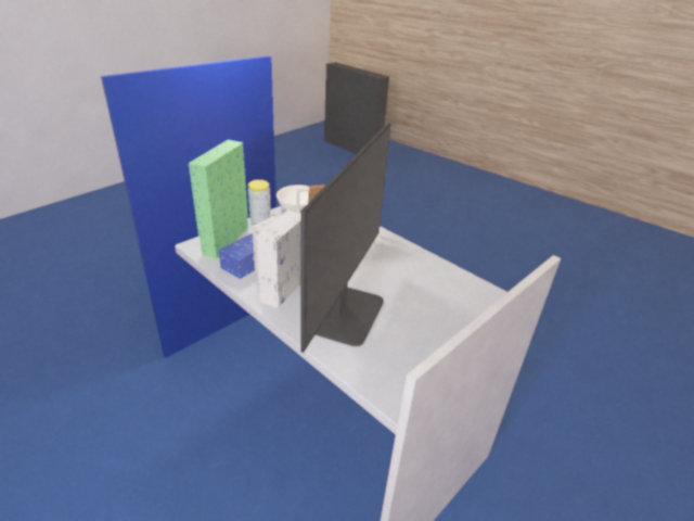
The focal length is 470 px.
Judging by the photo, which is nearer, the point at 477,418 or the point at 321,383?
the point at 477,418

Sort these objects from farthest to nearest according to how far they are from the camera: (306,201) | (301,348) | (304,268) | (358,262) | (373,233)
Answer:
(306,201)
(373,233)
(358,262)
(301,348)
(304,268)

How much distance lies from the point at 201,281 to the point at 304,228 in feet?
4.326

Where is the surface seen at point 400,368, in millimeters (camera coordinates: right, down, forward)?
(128, 258, 1127)

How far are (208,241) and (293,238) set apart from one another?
0.335m

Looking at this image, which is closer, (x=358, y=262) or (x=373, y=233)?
(x=358, y=262)

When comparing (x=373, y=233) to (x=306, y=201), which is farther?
(x=306, y=201)

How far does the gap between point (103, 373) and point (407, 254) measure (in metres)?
1.380

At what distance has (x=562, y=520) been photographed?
156.3 centimetres

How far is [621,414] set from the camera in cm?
194.5

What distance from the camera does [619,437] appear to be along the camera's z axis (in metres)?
1.847

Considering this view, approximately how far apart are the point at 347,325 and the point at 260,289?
10.10 inches

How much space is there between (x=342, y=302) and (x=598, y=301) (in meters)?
1.930

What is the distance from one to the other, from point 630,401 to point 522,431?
0.548 m

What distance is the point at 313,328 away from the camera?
1.026m

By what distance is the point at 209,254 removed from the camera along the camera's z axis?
1.465 metres

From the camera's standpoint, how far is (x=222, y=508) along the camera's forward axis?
1.535 metres

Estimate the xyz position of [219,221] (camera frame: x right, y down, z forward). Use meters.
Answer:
(-0.388, -0.117, 1.434)

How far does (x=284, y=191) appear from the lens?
177.5 centimetres

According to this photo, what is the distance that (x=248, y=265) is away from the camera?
54.82 inches

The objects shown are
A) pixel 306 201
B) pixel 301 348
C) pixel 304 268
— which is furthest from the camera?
pixel 306 201

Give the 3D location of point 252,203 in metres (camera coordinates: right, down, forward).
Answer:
(-0.326, -0.196, 1.619)

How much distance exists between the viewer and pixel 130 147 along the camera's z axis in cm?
155.9
